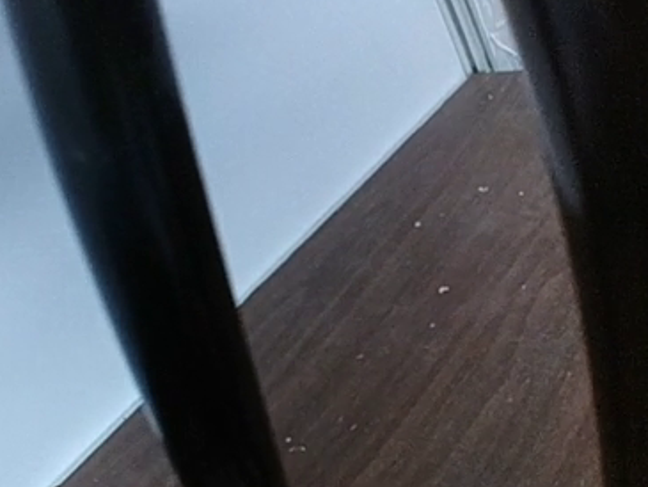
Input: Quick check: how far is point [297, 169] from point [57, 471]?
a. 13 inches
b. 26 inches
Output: a
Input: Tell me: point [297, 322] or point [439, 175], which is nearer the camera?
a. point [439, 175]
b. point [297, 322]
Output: b
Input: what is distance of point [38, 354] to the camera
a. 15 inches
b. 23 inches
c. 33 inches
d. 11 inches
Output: a
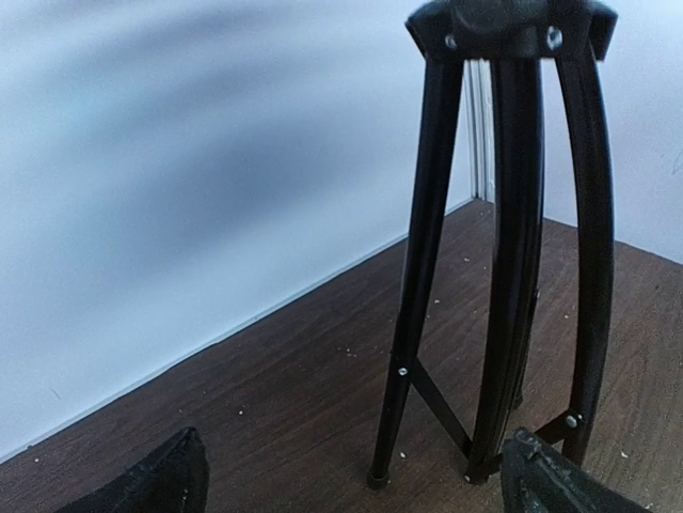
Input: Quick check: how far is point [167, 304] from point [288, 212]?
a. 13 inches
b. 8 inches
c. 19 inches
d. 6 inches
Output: b
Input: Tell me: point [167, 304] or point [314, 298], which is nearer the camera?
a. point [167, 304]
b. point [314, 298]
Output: a
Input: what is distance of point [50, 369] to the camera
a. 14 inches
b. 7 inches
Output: a
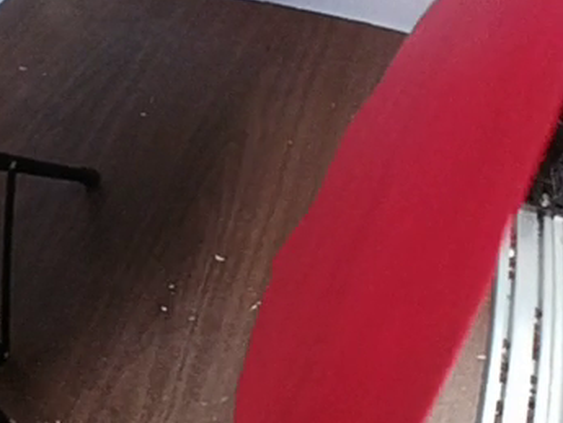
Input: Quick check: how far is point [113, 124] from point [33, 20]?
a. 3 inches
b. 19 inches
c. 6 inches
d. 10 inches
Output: d
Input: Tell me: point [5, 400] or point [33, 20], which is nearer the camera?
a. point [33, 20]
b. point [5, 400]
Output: b
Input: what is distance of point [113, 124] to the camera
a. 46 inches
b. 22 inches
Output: b
